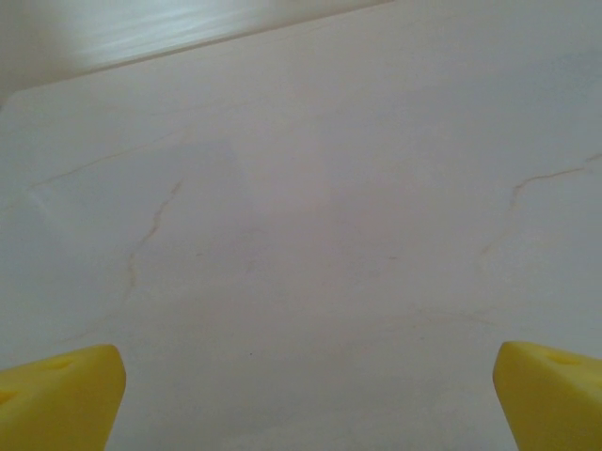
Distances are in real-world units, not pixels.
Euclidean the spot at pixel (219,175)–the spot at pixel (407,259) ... 0.139 meters
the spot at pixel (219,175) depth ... 0.254 meters
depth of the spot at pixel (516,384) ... 0.086 meters
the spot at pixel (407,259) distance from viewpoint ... 0.185 meters
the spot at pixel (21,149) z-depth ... 0.327 meters
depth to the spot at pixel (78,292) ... 0.207 meters
